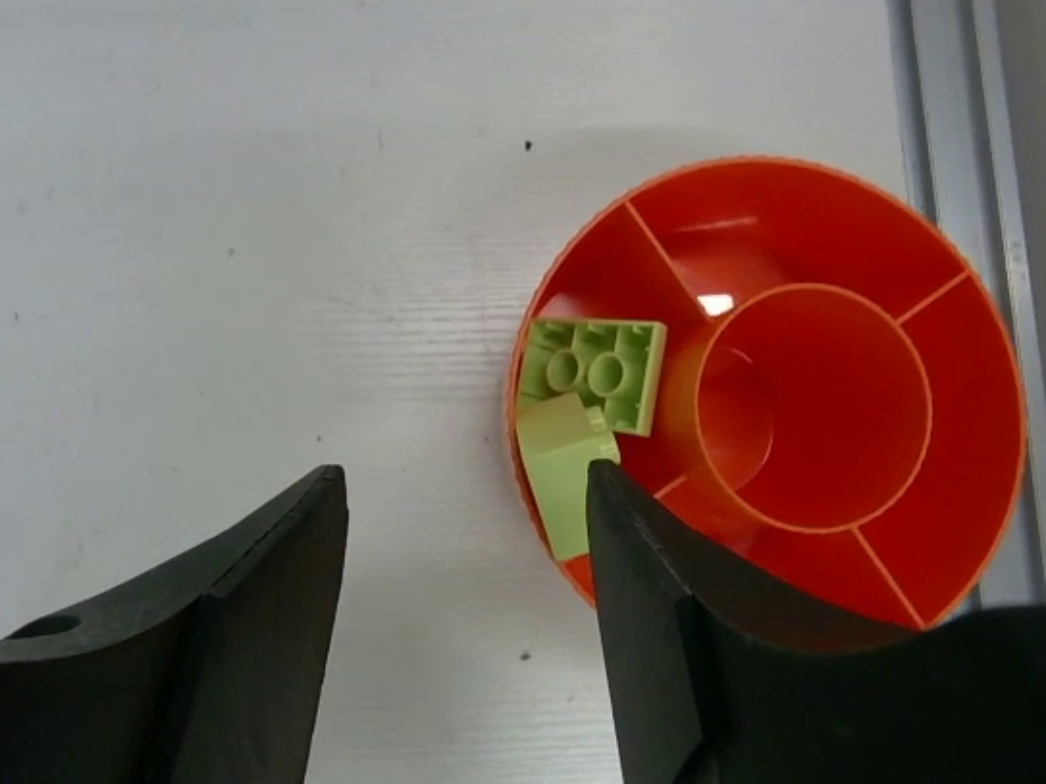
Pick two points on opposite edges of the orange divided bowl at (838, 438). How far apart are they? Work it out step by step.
Real size ≈ 14.6 cm
Edge pixels: (576, 238), (1015, 490)
Size in the image = sqrt((1015 - 576)^2 + (490 - 238)^2) = 506 px
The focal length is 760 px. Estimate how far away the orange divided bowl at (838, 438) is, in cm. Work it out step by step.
Depth = focal length * real size / size in the image = 760 * 14.6 / 506 = 21.9 cm
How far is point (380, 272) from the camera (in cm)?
30.5
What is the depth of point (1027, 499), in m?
0.329
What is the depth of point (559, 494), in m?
0.193
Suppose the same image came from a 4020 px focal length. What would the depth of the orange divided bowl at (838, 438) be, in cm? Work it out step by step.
Depth = focal length * real size / size in the image = 4020 * 14.6 / 506 = 116.0 cm
